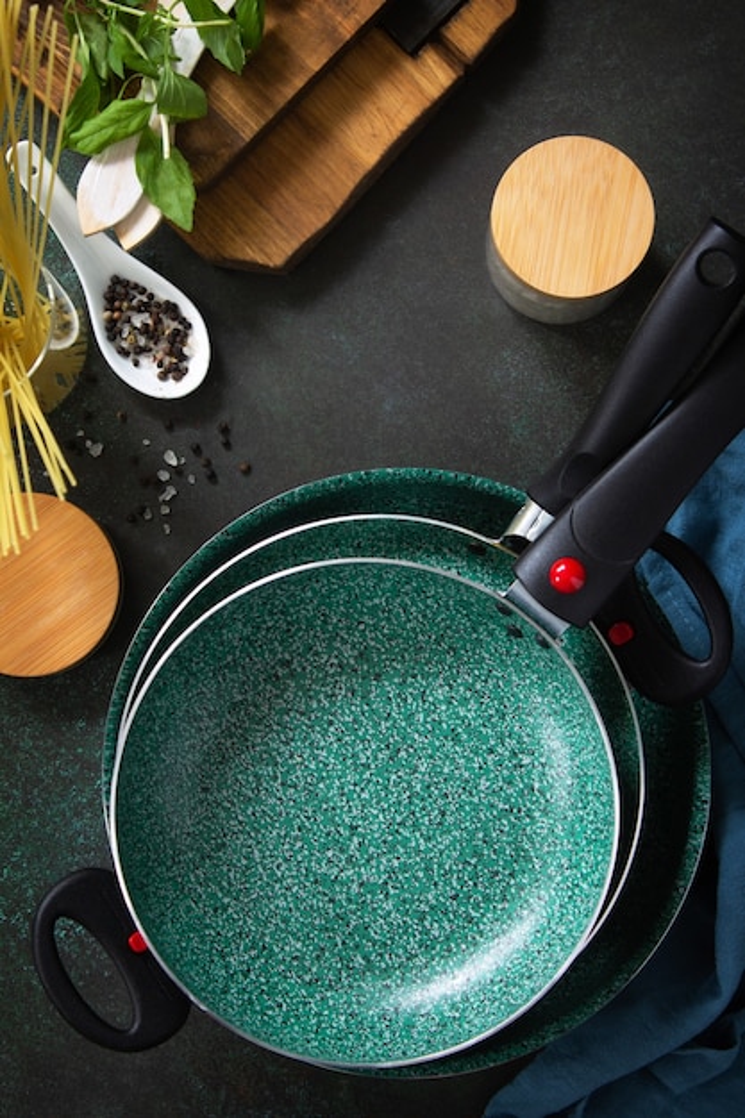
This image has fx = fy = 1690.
The span of the green ceramic frying pan at [660, 743] from edge to edge is 0.260 meters.
The fresh basil leaf at [167, 179] is roughly 0.023 meters across.
Comparing the real dimensions of the fresh basil leaf at [167, 179] and the white ceramic spoon at [99, 277], the bigger is the white ceramic spoon.
From the image, the width of the black handle grip at [133, 965] is estimated at 0.048 meters.
Seen from the camera, of the white ceramic spoon at [99, 277] and the green ceramic frying pan at [660, 743] the further one is the white ceramic spoon.
From the look of it, the black handle grip at [133, 965] is 0.755 meters from the camera.
Along its longest axis, the black handle grip at [133, 965] measures 0.084 meters.
